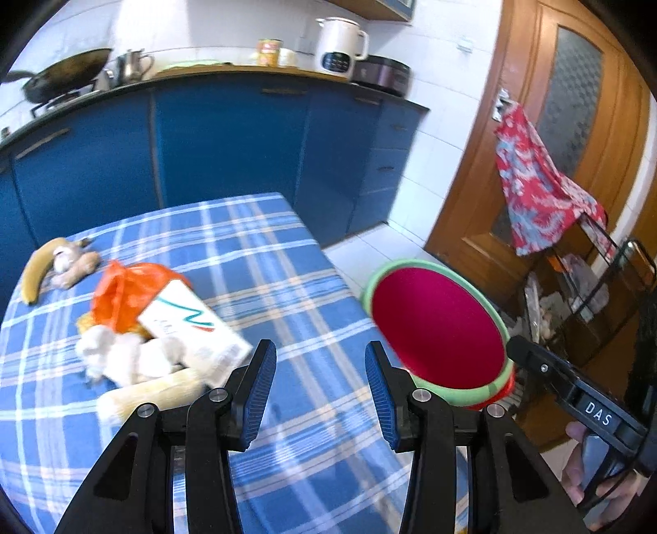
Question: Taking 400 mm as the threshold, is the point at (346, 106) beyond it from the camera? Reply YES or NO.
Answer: YES.

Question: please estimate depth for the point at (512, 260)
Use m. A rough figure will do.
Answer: 1.02 m.

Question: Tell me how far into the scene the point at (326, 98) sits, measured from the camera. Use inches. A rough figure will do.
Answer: 26 in.

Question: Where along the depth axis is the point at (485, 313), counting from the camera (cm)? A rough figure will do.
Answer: 36 cm.

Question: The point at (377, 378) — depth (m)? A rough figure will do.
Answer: 0.10 m.

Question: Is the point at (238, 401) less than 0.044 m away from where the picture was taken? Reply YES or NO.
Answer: NO.

